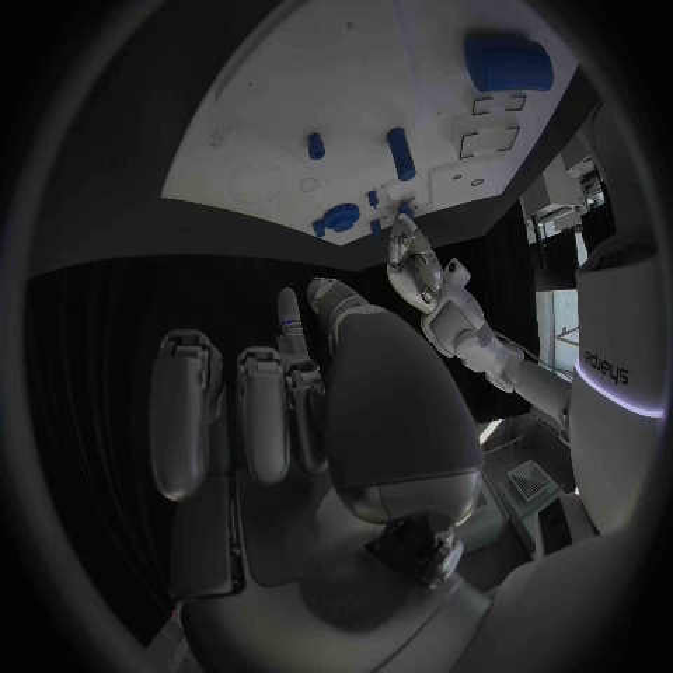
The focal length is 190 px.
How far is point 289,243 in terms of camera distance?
368 mm

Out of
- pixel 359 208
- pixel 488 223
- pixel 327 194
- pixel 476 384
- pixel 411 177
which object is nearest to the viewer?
pixel 411 177

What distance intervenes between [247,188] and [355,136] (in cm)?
12.3

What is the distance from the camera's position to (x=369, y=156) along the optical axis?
151 millimetres

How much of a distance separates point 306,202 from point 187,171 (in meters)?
0.16

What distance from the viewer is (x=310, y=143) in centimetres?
11.8

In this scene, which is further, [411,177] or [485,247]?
[485,247]

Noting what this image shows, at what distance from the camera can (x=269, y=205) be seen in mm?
216

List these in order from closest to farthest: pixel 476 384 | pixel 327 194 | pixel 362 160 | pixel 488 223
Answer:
pixel 362 160
pixel 327 194
pixel 488 223
pixel 476 384

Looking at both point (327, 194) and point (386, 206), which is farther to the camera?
point (386, 206)

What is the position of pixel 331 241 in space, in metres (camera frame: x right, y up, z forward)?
(-0.002, 0.173, 0.415)

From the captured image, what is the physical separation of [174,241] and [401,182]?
1.092ft

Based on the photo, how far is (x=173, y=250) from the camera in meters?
0.22

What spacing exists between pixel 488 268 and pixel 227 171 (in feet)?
5.47

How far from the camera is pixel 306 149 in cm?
12.9

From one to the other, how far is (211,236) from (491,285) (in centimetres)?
167.5

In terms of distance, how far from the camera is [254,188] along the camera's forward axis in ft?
0.58

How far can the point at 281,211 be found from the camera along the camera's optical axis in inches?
9.39

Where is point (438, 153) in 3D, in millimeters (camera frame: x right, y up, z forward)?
(127, 175, 165)

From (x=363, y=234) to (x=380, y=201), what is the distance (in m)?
0.15

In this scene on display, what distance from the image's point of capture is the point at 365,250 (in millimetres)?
553

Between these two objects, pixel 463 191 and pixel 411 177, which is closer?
pixel 411 177

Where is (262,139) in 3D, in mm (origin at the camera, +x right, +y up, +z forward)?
(-59, 132, 119)
